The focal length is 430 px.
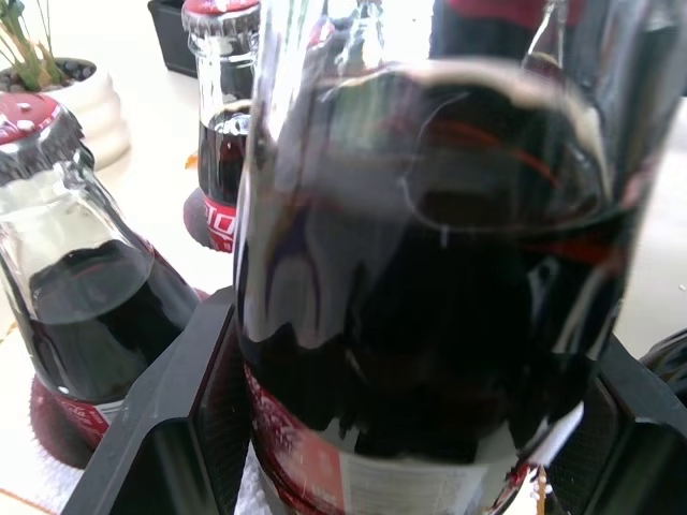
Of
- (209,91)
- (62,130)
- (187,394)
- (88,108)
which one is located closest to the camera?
(187,394)

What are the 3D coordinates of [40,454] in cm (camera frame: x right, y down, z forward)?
(-9.2, 5.9, 12.8)

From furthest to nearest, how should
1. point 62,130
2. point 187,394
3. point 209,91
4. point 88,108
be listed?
point 88,108 → point 209,91 → point 62,130 → point 187,394

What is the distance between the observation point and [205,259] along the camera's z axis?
0.623 ft

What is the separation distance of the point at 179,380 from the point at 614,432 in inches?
2.51

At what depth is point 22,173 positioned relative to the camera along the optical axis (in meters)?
0.089

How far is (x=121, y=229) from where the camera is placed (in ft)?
0.372

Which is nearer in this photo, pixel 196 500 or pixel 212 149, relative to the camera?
pixel 196 500

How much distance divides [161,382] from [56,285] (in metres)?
0.063

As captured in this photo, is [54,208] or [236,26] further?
[236,26]

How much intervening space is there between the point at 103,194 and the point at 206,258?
83 millimetres

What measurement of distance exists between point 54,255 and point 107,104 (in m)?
0.359

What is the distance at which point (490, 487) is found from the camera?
2.51 inches

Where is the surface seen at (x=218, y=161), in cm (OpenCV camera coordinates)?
(-5.2, -4.1, 17.7)

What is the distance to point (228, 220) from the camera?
0.189 m

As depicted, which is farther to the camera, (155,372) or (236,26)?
(236,26)

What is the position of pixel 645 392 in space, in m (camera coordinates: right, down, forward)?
(0.045, 0.020, 0.062)

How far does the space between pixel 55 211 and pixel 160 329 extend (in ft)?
0.133

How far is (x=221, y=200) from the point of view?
186 millimetres

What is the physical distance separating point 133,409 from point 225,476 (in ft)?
0.061

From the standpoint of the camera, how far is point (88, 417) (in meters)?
0.120

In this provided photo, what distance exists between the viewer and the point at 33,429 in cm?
13.2

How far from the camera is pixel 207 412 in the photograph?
0.061 m
